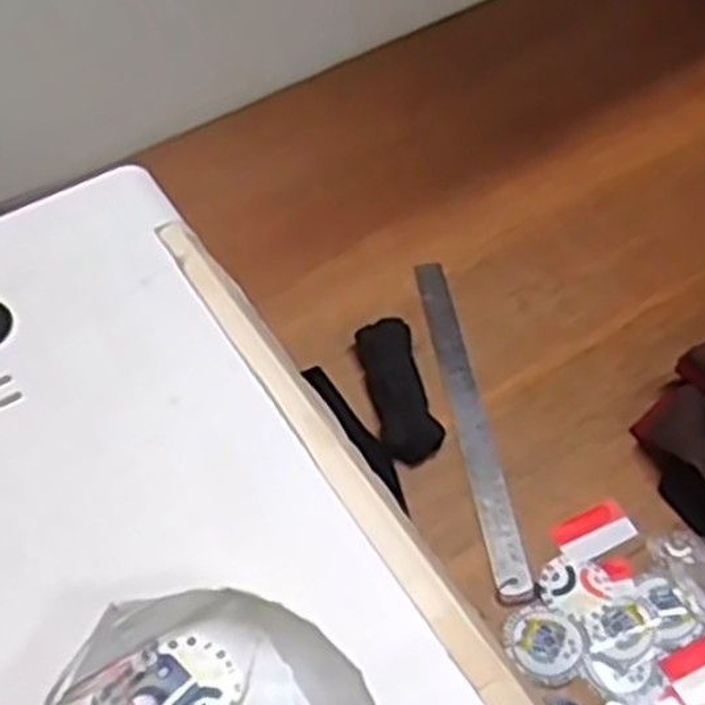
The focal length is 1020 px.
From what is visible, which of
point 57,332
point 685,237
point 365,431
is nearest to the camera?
point 57,332

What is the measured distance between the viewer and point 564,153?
3.378 ft

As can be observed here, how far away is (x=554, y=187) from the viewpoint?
40.16 inches

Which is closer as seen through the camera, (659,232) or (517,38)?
(659,232)

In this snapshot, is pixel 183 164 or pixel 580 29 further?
pixel 580 29

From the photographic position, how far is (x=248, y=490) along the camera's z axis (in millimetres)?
628

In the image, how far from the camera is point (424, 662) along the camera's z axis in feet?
1.90

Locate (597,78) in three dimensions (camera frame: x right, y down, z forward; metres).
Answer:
(0.254, -0.283, 1.060)

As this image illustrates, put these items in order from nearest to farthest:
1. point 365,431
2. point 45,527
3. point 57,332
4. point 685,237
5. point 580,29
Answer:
point 45,527 → point 57,332 → point 365,431 → point 685,237 → point 580,29

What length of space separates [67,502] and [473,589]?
0.33 m

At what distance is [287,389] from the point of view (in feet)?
2.23

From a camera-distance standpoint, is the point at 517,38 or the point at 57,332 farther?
the point at 517,38

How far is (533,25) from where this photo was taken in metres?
1.12

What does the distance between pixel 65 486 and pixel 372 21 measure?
0.84 m

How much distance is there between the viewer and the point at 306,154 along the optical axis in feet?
3.38

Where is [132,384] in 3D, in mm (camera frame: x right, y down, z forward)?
(-142, 21, 667)

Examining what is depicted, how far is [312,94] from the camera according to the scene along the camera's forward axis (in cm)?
105.2

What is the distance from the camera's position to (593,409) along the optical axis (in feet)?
2.90

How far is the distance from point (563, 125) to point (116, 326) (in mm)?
548

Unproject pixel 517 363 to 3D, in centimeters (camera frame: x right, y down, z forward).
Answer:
(14.8, 1.0, 91.6)

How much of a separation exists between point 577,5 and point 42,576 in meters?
0.85

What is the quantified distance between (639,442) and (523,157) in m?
0.33

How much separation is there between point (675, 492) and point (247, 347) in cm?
38.2
